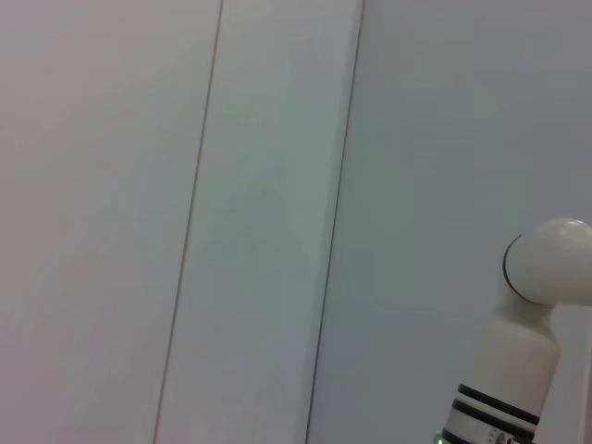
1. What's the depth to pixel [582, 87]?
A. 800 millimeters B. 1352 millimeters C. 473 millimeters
A.
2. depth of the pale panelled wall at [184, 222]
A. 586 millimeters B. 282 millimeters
A.
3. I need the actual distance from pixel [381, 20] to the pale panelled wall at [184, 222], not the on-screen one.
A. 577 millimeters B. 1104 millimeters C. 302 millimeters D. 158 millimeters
A.
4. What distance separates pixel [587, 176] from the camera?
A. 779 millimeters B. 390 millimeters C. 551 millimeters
A.
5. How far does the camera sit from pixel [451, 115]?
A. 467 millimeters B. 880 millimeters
B.
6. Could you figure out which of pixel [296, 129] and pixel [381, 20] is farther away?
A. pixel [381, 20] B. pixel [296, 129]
A.
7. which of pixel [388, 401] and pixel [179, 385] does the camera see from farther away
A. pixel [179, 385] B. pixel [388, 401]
B.
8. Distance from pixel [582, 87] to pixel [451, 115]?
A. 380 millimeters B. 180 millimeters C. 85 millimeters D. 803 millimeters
B.
